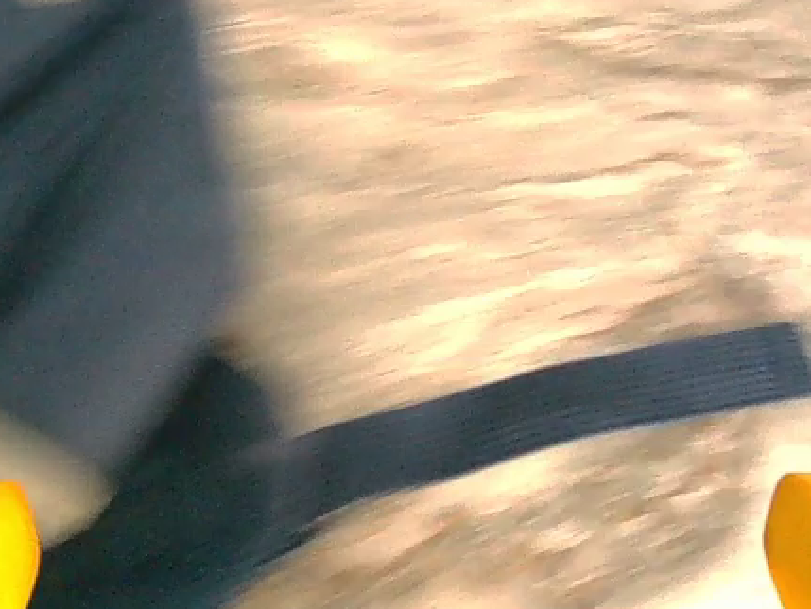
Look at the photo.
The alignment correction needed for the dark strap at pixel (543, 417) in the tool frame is 2 inches to the right and 3 inches down.
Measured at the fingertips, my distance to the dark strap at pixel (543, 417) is 5 inches.
